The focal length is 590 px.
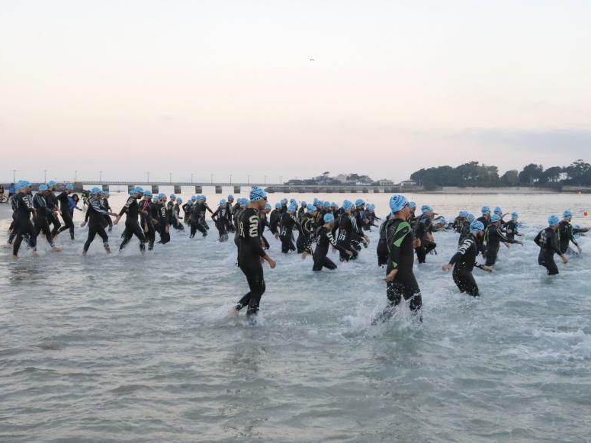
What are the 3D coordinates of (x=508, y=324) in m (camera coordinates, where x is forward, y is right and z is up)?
(8.80, 3.21, -1.55)

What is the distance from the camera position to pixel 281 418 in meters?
5.18

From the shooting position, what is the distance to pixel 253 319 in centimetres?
851

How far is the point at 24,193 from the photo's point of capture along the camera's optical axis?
15529 mm

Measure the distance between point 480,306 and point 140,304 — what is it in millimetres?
5758

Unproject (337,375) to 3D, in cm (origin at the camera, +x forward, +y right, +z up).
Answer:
(631, 45, -164)

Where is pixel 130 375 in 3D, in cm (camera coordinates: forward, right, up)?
(623, -169, -159)

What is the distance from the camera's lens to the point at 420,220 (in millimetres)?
15898

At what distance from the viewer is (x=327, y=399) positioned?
18.5 ft

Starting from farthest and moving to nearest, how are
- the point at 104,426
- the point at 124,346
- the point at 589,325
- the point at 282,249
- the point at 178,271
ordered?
the point at 282,249 > the point at 178,271 > the point at 589,325 > the point at 124,346 > the point at 104,426

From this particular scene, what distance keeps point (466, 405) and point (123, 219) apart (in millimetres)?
37694

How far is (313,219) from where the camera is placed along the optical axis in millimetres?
17936

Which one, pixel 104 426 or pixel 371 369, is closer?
pixel 104 426

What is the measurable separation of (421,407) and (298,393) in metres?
1.19

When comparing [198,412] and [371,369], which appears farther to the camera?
[371,369]

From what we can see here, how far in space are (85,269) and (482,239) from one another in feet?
30.0

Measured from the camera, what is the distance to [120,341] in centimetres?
757

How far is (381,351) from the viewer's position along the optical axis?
284 inches

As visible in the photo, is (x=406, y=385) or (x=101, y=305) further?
(x=101, y=305)

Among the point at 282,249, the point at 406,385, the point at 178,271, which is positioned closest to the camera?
the point at 406,385

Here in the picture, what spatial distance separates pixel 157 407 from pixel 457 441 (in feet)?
8.58

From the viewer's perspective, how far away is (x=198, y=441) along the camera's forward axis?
4.70 meters

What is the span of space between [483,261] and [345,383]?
36.7 ft
